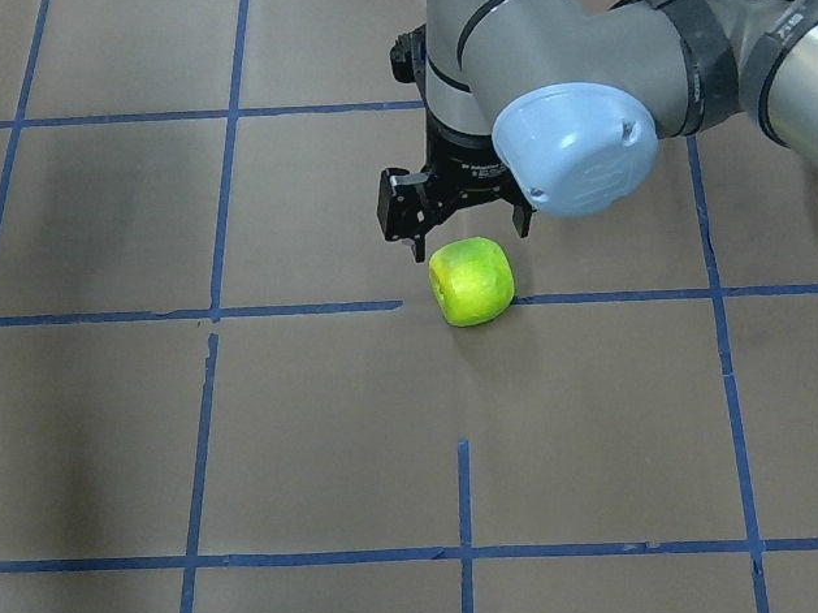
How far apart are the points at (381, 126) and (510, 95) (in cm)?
52.5
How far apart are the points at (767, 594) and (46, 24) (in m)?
0.978
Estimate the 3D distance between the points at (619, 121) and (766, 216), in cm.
51.4
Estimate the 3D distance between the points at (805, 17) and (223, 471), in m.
0.611
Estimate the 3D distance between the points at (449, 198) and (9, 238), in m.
0.522
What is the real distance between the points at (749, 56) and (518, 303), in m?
0.438
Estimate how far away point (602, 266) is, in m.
0.896
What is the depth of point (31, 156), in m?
0.985
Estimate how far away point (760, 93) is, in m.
0.463
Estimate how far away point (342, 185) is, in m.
0.946
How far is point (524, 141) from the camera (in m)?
0.464
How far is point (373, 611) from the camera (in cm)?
76.9
